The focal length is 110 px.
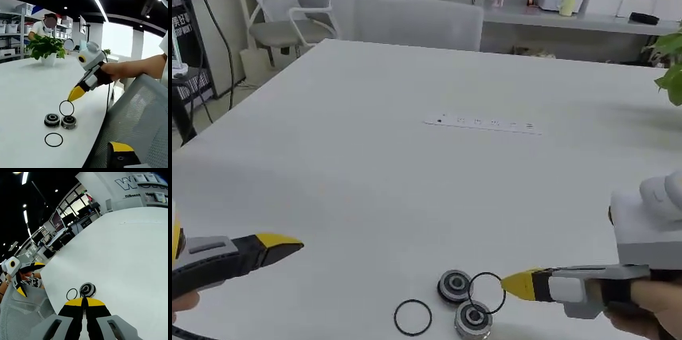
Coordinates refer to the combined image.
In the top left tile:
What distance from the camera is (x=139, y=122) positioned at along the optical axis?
216mm

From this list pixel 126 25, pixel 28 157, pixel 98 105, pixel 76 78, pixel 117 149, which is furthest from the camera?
pixel 126 25

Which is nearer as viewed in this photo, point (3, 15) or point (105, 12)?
point (3, 15)

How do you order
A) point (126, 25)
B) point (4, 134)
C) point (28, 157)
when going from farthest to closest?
point (126, 25) → point (4, 134) → point (28, 157)

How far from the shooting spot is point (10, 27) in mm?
1743

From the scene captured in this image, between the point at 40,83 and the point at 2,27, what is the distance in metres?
2.151

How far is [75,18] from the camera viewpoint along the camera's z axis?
17.304 feet

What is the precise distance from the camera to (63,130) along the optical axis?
0.848 feet

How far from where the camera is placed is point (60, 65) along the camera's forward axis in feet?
3.445

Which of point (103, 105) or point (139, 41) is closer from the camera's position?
point (103, 105)

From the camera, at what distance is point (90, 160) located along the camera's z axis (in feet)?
0.649

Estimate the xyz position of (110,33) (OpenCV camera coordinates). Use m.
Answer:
(1.591, -2.772, 5.345)

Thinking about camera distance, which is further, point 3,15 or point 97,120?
point 3,15

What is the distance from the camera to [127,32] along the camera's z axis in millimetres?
5059

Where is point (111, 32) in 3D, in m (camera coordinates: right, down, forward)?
(1.648, -2.796, 5.319)

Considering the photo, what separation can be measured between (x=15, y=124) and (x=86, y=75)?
260 mm

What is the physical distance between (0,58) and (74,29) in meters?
4.845

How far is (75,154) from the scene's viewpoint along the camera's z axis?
194 mm

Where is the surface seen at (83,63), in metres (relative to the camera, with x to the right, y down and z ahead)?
(-0.001, -0.067, 0.342)

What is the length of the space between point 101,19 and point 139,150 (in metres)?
6.362

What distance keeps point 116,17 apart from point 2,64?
5.635 meters

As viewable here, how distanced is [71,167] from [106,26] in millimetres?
6295

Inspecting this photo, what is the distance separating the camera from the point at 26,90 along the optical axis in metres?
0.429
